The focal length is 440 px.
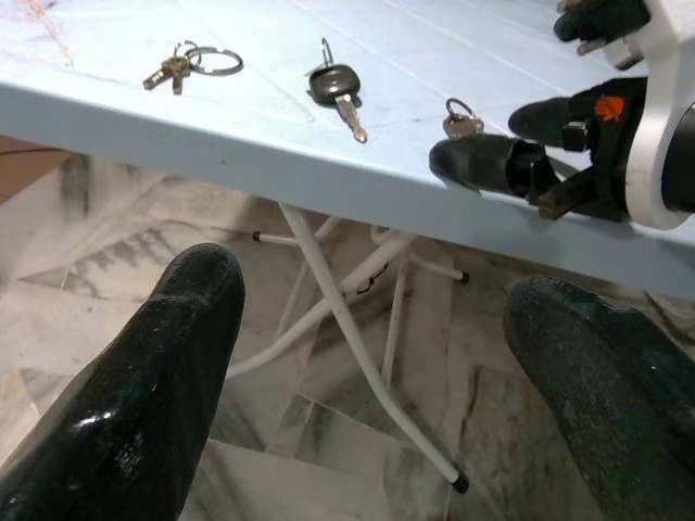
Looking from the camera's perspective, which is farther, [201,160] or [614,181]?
[201,160]

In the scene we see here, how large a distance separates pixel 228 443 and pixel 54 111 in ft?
2.379

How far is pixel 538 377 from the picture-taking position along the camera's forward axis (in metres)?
0.091

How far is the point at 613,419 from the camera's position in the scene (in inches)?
2.69

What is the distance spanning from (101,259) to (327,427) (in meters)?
0.668

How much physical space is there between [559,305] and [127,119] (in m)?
0.268

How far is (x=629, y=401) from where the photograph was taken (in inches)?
2.56

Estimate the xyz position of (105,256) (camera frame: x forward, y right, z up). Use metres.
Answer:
(1.062, -0.591, 0.003)

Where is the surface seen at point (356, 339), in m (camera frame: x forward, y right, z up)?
(0.719, 0.010, -0.132)

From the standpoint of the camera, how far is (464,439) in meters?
0.880

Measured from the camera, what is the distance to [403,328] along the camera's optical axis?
3.293 feet

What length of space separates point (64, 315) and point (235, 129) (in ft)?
2.941

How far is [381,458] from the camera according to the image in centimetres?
84.8

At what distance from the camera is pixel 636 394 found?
0.064 m

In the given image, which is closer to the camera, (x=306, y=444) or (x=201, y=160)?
(x=201, y=160)

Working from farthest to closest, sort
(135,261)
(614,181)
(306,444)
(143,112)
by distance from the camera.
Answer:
(135,261) > (306,444) > (143,112) > (614,181)

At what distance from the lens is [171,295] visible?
7.5cm

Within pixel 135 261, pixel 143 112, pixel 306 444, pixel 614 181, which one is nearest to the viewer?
pixel 614 181

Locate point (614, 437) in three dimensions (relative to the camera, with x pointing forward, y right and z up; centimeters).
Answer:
(6.8, 4.1, -2.8)

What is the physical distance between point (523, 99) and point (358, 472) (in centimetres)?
73.3

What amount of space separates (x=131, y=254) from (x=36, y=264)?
0.206 m

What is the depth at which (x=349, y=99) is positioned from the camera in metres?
0.294

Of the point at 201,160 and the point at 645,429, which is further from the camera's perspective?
the point at 201,160
